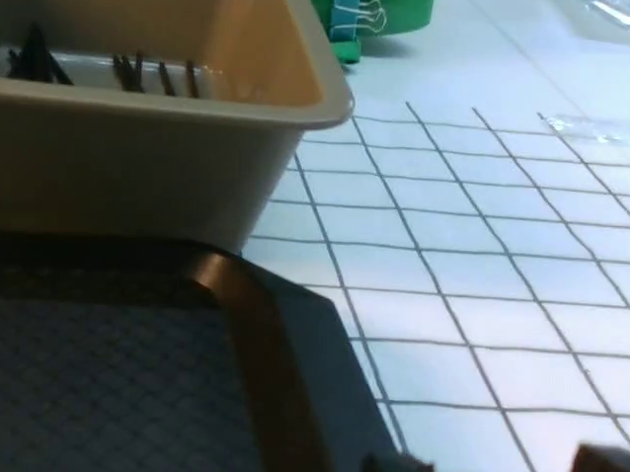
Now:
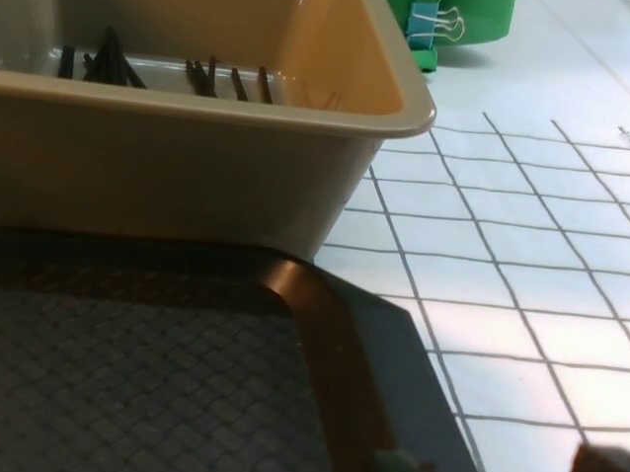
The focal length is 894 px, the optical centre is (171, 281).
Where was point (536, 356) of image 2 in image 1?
[458, 341]
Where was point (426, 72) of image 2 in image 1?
[348, 63]
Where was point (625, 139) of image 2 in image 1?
[543, 125]
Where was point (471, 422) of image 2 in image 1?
[396, 407]
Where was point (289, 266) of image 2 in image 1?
[216, 259]
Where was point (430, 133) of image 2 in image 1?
[353, 124]
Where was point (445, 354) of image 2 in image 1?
[370, 342]
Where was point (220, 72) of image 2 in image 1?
[147, 66]
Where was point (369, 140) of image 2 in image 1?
[291, 132]
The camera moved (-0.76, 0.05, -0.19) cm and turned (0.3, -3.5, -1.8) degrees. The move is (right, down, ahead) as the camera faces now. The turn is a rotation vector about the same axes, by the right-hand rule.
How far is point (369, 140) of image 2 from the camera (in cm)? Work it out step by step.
In image 1: (291, 132)
Lens distortion: small
With the camera's turn undone = (291, 132) rotated by (-0.3, 3.5, 1.8) degrees = (352, 140)
Parallax in x = 352 - 369 = -17 px
Pixels from centre = 352 - 171 = 181 px
Depth = (focal length * move right - pixels from centre * move ahead) / parallax = (894 * (-0.76) - 181 * (-0.19)) / (-17) = (-679.44 - (-34.39)) / (-17) = -645.05 / (-17) = 37.9 cm
